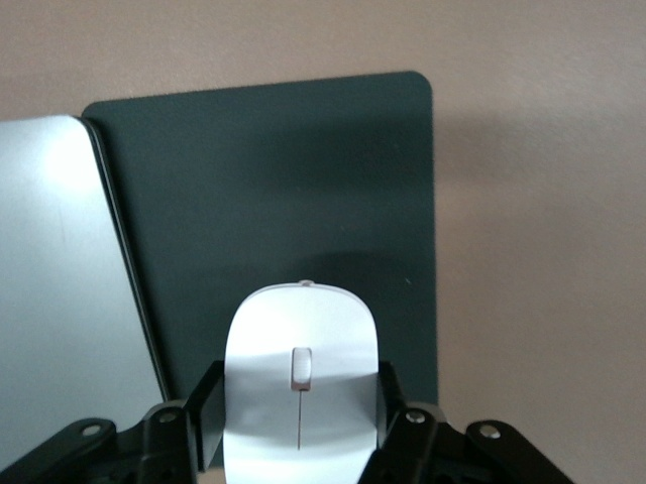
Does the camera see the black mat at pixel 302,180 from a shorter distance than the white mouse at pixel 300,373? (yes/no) no
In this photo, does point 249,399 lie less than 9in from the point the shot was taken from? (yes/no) yes
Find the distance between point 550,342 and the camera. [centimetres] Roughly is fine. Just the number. 22
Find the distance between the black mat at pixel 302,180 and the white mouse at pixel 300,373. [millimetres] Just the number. 89
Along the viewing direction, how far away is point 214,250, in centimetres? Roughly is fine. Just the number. 19
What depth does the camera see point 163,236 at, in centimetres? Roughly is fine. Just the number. 19
